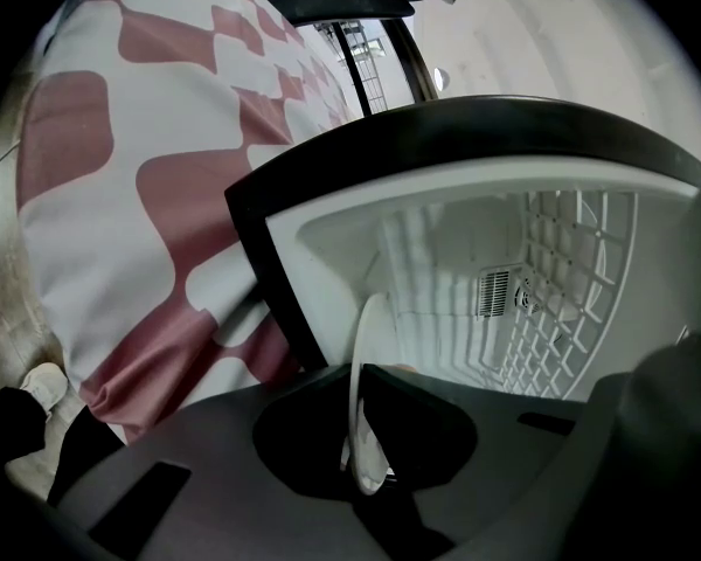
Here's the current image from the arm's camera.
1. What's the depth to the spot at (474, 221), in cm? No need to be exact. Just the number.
21
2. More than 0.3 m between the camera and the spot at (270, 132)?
no
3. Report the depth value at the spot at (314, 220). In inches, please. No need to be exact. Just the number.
3
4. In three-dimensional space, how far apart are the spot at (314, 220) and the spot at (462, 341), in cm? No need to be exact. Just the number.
36
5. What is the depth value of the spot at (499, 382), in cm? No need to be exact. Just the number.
25
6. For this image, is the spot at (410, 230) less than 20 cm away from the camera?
no
